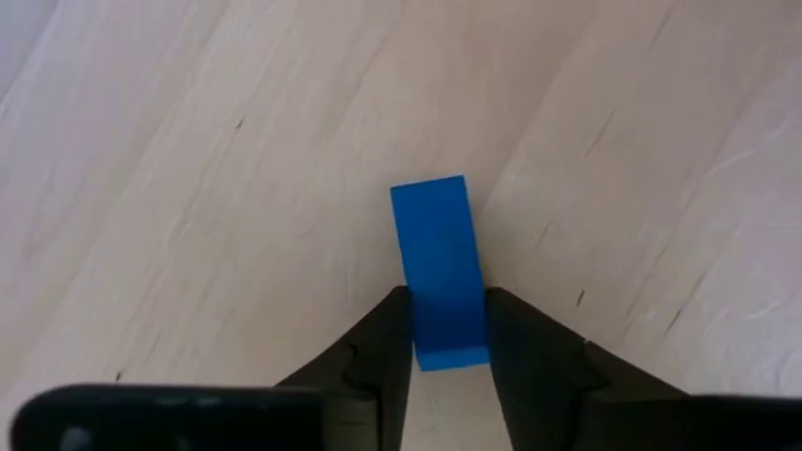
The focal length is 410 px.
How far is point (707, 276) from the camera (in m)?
0.096
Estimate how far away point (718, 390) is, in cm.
9.6
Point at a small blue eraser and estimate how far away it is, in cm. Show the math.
Position in the image: (430, 202)
Edge pixels: (407, 280), (478, 268)
Apparent size = sqrt((478 - 407)**2 + (280 - 268)**2) = 72 px
True size ~ 1.8 cm
Distance = focal length * true size / apparent size = 410 * 1.8 / 72 = 10.2 cm
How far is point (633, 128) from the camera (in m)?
0.097
